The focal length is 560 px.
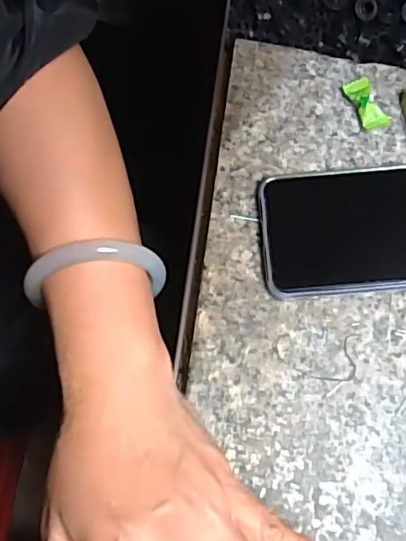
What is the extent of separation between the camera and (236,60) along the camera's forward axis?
37.0 centimetres

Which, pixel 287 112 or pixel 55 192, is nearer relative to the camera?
pixel 55 192

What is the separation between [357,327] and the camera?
0.329m

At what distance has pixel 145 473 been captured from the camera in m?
0.259

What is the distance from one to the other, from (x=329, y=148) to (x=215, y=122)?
8.1cm

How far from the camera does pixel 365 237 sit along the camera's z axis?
324 millimetres

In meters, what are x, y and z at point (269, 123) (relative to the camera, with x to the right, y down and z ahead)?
(0.045, -0.098, 0.358)

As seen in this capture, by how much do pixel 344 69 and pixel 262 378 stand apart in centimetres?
21.8

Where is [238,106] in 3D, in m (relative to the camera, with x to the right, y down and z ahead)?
(0.024, -0.109, 0.358)

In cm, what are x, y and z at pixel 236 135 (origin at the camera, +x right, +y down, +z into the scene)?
(2.2, -8.8, 35.3)

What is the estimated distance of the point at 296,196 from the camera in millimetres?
334

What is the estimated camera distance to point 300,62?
37.3cm

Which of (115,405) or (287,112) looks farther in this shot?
(287,112)

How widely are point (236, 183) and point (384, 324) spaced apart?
4.81 inches

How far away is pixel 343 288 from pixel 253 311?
53 millimetres

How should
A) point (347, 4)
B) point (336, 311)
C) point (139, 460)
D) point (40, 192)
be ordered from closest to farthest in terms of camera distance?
point (139, 460) → point (40, 192) → point (336, 311) → point (347, 4)

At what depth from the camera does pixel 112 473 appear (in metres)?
0.256

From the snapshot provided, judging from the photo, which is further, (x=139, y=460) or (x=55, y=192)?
(x=55, y=192)

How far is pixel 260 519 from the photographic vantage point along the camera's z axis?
0.278 m

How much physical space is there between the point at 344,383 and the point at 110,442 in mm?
134

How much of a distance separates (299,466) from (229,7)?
1.022 feet

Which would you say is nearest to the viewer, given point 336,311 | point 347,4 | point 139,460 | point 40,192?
point 139,460

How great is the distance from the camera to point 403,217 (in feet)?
1.068
